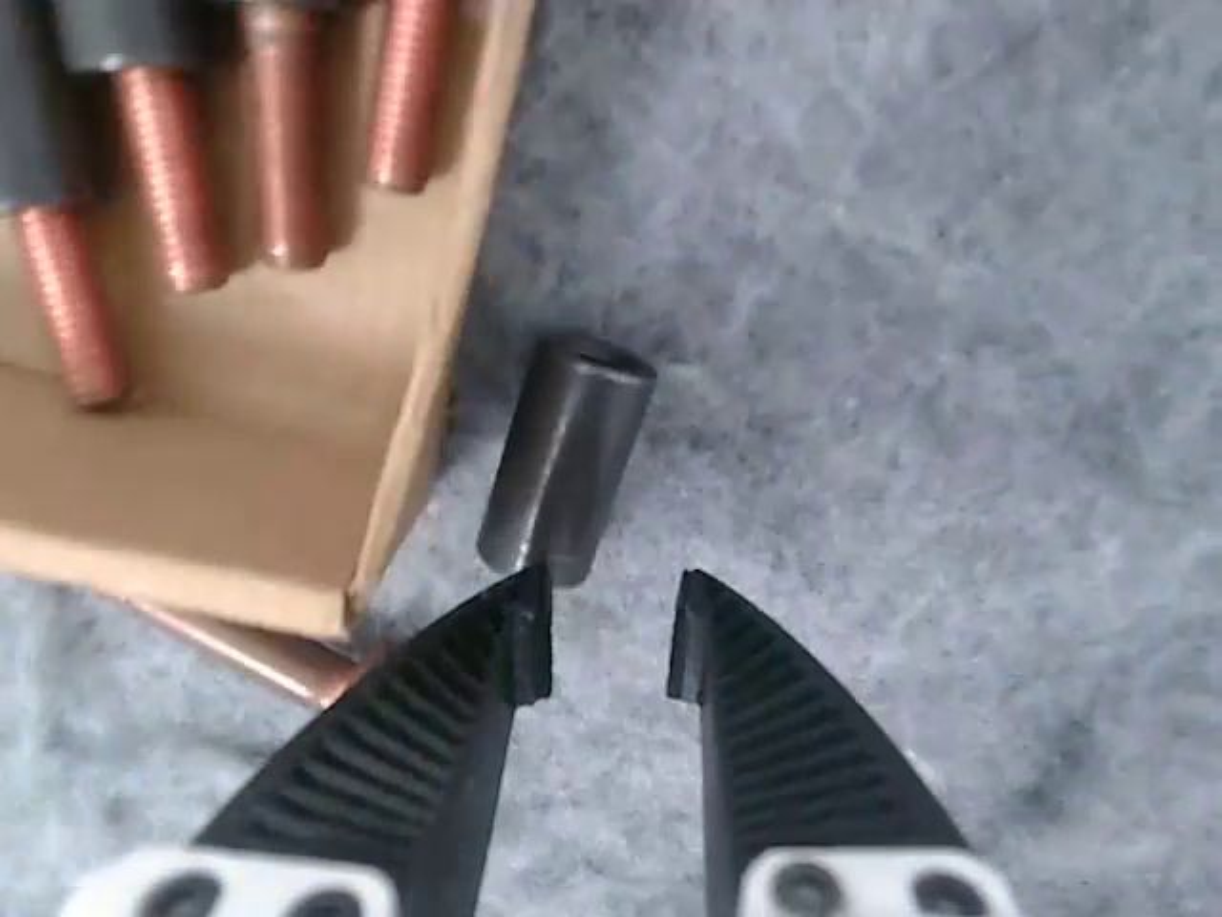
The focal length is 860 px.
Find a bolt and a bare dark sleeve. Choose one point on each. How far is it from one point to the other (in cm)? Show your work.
Bolt: at (270, 656), depth ≈ 14.4 cm
Bare dark sleeve: at (568, 461), depth ≈ 12.8 cm
Gap across the image ≈ 6.0 cm
Depth gap = 14.4 - 12.8 = 1.6 cm
Total distance = √(gap across the image² + depth gap²) = √(6.0² + 1.6²) = 6.2 cm
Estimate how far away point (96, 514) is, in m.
0.111
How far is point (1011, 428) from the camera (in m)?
0.137
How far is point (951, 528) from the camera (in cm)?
14.0
